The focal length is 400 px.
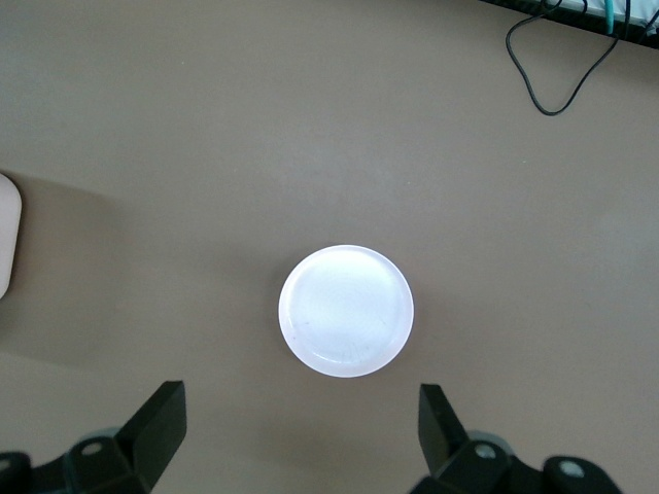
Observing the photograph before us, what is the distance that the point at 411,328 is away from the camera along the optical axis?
0.563 m

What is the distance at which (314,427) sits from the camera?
57.6cm

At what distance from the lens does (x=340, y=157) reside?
0.547m

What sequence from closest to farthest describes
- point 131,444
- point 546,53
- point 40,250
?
point 131,444
point 546,53
point 40,250

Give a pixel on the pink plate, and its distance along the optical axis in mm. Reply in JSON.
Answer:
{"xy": [345, 308], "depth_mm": 554}

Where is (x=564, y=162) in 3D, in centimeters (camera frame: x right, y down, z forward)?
(31.8, -11.9, 54.1)

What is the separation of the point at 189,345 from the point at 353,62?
0.457m

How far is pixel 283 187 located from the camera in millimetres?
552

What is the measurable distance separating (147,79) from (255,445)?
540 mm

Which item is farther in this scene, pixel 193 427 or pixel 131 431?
pixel 193 427

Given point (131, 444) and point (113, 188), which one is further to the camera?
point (113, 188)

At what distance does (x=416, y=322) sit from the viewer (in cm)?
56.2

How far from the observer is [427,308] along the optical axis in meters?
0.560

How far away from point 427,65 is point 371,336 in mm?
378

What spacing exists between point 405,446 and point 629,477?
326 mm

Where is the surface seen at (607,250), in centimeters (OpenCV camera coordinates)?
(38.2, 0.3, 54.9)

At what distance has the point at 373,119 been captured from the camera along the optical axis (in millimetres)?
542

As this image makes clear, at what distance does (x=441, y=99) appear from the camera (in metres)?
0.538
